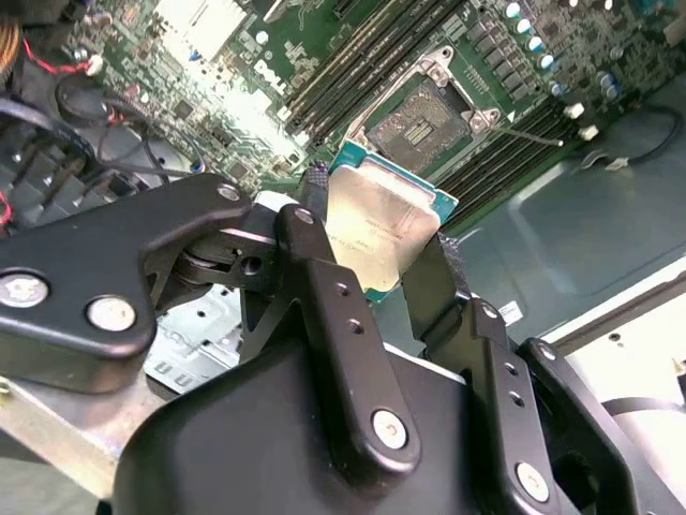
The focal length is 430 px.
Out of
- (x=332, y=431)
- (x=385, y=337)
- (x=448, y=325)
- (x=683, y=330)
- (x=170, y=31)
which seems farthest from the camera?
(x=385, y=337)

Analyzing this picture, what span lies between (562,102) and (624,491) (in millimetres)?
273

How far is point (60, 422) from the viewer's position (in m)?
0.057

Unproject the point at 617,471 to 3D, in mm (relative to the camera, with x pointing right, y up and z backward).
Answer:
(55, -43, -83)

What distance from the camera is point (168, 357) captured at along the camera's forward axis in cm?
33.1

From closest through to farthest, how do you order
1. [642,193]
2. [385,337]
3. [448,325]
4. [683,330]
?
[448,325] < [683,330] < [642,193] < [385,337]

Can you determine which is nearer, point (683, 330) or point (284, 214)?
point (284, 214)

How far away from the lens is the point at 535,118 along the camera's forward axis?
30.2 centimetres

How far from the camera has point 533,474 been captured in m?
0.068

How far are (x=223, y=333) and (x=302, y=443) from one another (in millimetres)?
270

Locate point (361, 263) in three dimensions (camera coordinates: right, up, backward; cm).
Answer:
(0.7, -0.3, -15.6)

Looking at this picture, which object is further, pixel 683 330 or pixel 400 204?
pixel 683 330

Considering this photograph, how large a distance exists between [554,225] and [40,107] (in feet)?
1.200

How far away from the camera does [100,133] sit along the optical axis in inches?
12.33

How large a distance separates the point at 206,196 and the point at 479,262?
25.6 cm

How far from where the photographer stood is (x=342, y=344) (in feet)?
0.237

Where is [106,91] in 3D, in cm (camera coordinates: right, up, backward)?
(-17.0, 11.9, -30.5)

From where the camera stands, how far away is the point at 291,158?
0.327 metres

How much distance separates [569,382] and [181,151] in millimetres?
313

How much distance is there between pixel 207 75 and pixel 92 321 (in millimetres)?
281

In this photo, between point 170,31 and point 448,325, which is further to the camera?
point 170,31

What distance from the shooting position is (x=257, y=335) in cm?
9.9

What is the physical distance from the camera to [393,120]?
306 mm
